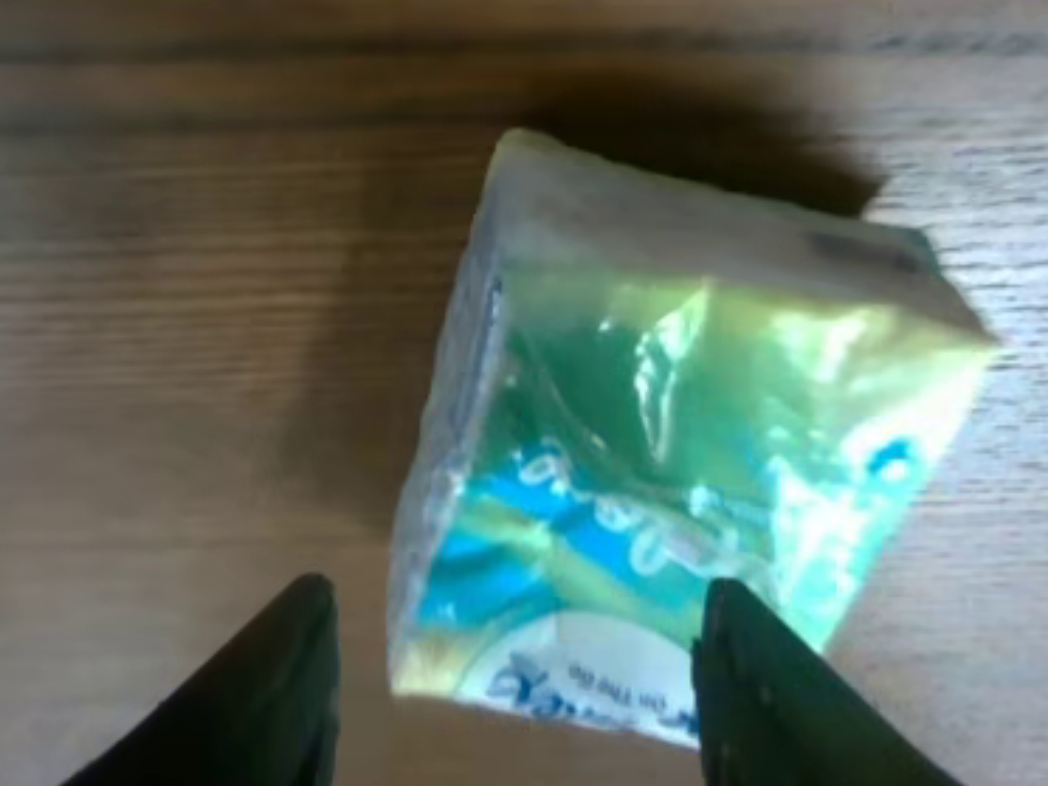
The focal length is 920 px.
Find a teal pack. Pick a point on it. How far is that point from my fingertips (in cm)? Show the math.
Where the fingertips would meet: pixel (511, 625), depth: about 9.5 cm
Teal pack: pixel (719, 347), depth: about 9.2 cm
Forward = object depth - fingertip depth = 9.2 - 9.5 = -0.3 cm
Right of the fingertips: about 2.1 cm
Down from the fingertips: about -2.9 cm
Total distance = sqrt(forward^2 + right^2 + down^2) = sqrt((-0.3)^2 + 2.1^2 + (-2.9)^2) = 3.6 cm
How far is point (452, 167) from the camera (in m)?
0.11
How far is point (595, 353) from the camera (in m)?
0.09
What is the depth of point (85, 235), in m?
0.11
